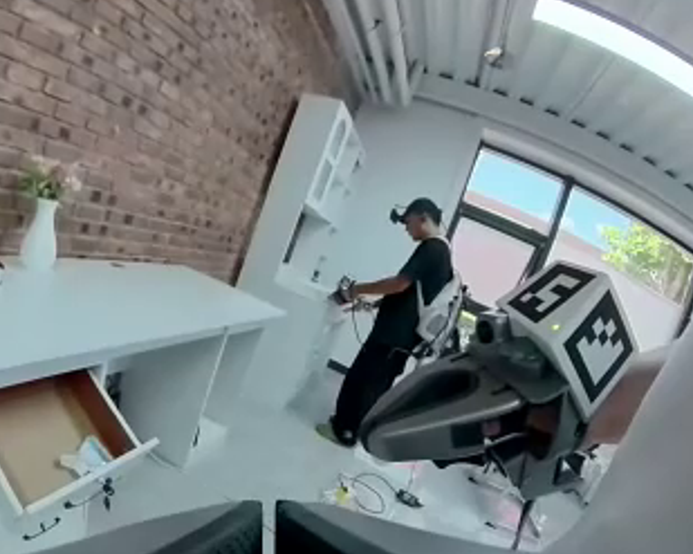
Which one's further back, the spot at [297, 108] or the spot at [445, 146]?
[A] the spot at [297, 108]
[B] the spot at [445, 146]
[B]
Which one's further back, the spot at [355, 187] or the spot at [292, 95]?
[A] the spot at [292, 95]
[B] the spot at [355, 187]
[B]
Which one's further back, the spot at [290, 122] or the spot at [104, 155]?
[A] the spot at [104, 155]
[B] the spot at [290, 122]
[B]
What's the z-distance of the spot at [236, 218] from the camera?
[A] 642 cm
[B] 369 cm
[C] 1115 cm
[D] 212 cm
[D]
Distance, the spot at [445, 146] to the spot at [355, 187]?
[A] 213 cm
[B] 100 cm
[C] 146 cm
[B]
